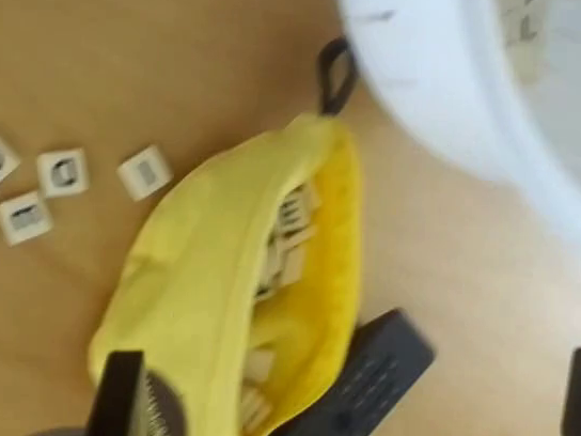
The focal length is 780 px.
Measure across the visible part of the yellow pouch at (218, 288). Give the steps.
Physical size ≈ 11.7 cm
Opposite edges: (130, 250), (349, 344)
Size in pixels = √((349 − 130)² + (344 − 250)²) = 238 px
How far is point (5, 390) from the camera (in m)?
0.350
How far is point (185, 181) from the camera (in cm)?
35.6
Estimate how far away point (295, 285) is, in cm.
38.8
